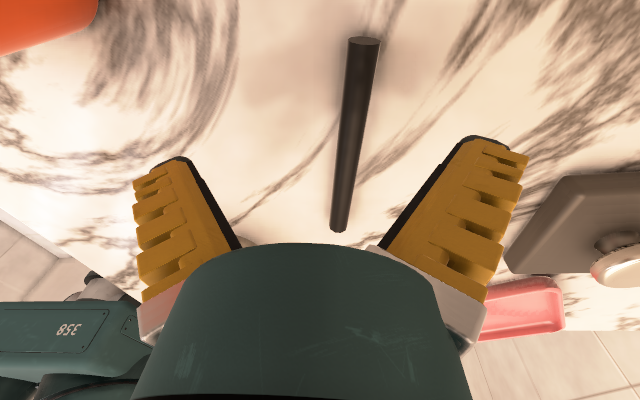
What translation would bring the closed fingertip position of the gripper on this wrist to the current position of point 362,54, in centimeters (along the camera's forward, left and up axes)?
(-0.1, -2.0, 5.6)

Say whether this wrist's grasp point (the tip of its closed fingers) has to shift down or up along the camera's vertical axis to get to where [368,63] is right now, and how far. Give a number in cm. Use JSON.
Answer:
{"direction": "up", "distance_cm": 5.3}

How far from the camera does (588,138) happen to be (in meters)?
0.159

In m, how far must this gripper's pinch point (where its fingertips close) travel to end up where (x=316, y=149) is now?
0.060

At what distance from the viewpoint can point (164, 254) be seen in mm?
71

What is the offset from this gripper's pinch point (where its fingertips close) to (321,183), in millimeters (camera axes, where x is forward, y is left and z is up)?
(77, -1, 1)

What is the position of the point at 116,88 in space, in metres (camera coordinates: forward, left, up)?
(0.148, 0.121, 0.066)

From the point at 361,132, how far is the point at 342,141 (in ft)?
0.041

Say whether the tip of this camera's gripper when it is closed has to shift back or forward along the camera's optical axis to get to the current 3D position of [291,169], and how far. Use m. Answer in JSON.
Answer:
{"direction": "forward", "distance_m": 0.068}

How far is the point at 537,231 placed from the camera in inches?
7.98

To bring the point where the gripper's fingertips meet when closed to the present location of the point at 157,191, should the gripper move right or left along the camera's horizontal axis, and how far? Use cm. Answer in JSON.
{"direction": "left", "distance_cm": 6.2}

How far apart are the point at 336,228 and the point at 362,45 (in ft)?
0.439

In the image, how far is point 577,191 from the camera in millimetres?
167

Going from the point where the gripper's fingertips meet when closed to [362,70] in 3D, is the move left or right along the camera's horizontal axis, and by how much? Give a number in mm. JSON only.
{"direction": "right", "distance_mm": 20}

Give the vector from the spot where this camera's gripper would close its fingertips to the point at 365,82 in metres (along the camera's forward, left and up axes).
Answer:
(0.007, -0.023, 0.047)

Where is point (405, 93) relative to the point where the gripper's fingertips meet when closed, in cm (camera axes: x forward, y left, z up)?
(2.6, -4.9, 4.9)

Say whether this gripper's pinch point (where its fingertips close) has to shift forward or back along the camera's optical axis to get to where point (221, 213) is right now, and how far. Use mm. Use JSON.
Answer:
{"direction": "back", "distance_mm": 33}

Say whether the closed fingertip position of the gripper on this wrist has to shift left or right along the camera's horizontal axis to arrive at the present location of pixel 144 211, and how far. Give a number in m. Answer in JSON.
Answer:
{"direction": "left", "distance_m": 0.060}

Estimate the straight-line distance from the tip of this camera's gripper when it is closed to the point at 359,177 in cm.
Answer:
7.7
